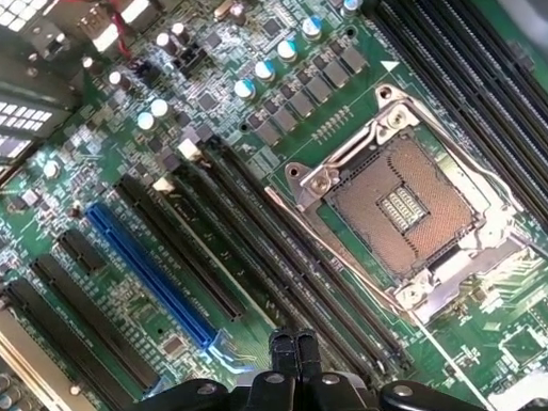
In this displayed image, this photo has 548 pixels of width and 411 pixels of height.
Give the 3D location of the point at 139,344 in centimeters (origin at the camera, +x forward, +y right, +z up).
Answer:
(21.6, -7.2, -7.4)

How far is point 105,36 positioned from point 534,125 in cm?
19.9

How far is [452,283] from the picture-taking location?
19.5 centimetres

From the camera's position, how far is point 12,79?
0.165 m

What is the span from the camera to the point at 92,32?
191mm

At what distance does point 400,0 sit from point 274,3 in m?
0.057

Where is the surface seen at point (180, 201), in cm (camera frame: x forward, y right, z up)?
(19.3, -4.3, 0.2)

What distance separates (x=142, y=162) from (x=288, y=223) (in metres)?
0.080

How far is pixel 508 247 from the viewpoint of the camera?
190 mm

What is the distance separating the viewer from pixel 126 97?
0.685 ft

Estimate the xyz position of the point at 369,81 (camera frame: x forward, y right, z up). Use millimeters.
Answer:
(201, 45, 58)

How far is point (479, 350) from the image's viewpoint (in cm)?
20.6

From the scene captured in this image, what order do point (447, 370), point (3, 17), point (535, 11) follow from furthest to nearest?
1. point (447, 370)
2. point (535, 11)
3. point (3, 17)

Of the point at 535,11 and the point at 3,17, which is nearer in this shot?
the point at 3,17

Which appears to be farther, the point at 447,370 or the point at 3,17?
the point at 447,370

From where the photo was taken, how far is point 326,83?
20.1cm

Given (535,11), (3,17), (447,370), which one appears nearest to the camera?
(3,17)

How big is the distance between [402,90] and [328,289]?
0.334ft

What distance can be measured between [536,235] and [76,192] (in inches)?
8.98

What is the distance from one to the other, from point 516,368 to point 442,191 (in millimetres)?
96

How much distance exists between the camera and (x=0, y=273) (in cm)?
21.7

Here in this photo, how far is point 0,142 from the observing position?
187 mm
